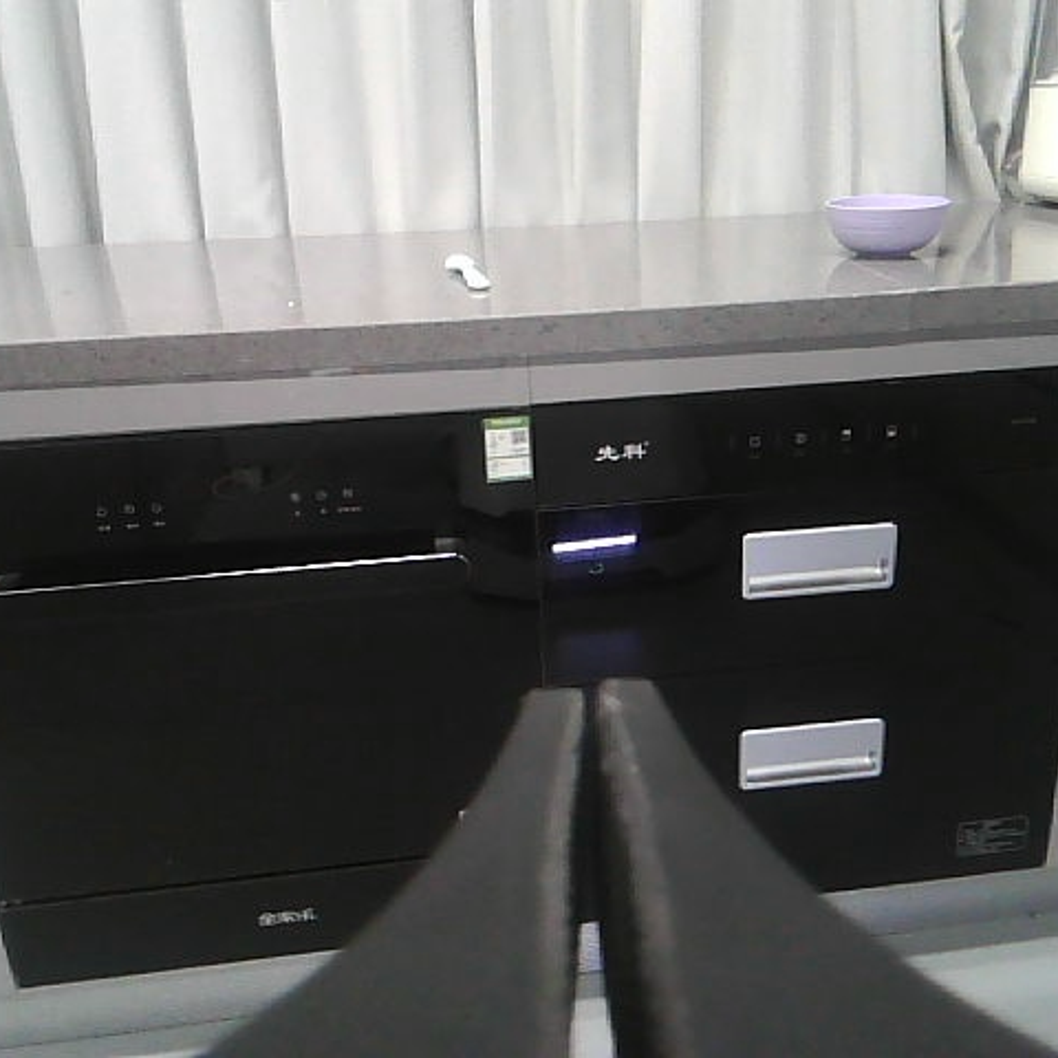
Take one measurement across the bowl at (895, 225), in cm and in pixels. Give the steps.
Actual span ≈ 11.2 cm
Endpoints: (832, 225), (940, 225)
Span in the image = 940 − 832 = 108 px
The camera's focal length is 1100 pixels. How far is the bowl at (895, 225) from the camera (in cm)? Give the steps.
Distance = focal length × actual span ÷ span in the image = 1100 × 11.2 ÷ 108 = 114.1 cm
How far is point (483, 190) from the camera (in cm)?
158.9
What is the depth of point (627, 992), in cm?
9.4
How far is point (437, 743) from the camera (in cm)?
116.3
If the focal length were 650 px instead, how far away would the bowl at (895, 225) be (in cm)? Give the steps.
Distance = focal length × actual span ÷ span in the image = 650 × 11.2 ÷ 108 = 67.4 cm
